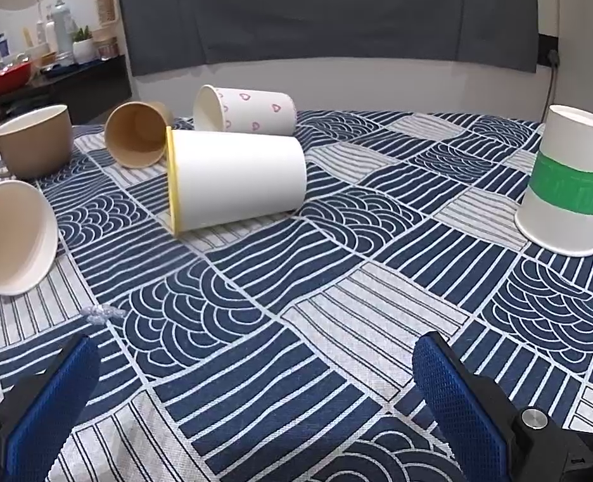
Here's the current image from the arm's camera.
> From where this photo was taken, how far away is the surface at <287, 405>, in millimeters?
around 156 mm
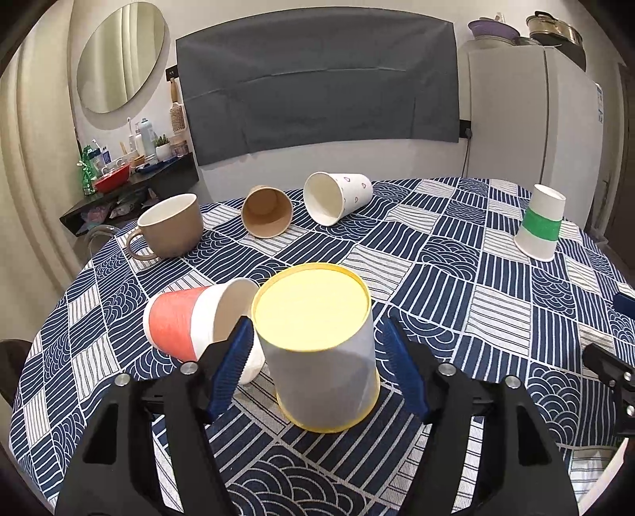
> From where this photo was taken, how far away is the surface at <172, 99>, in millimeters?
around 710 mm
